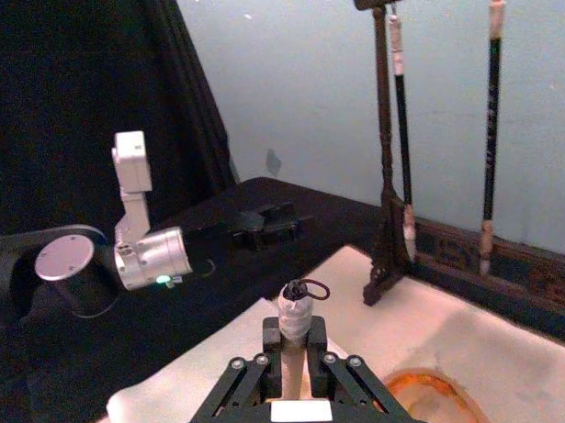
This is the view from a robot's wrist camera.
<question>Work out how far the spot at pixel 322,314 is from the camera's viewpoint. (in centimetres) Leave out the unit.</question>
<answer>46.6</answer>
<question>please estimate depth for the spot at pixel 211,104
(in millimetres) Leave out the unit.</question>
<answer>990</answer>
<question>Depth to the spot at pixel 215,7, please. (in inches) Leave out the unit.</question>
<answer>31.4</answer>
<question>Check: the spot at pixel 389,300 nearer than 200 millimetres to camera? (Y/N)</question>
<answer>N</answer>
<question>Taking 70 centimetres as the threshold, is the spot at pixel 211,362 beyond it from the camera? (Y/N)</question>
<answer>N</answer>
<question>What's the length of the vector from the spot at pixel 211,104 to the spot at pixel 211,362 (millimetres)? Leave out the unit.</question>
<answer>743</answer>
